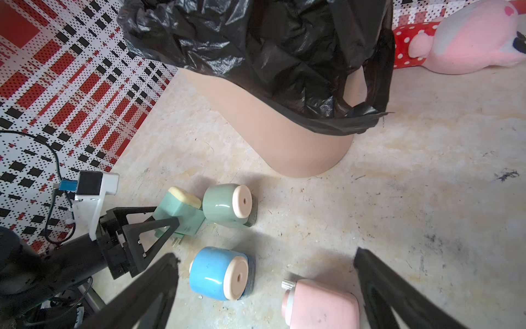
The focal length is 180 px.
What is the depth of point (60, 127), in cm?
54.7
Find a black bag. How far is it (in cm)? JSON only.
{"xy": [287, 48], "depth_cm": 13.6}
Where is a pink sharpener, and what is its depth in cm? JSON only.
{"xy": [316, 306], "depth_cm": 19.1}
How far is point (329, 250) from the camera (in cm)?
27.9
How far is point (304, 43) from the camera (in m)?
0.135
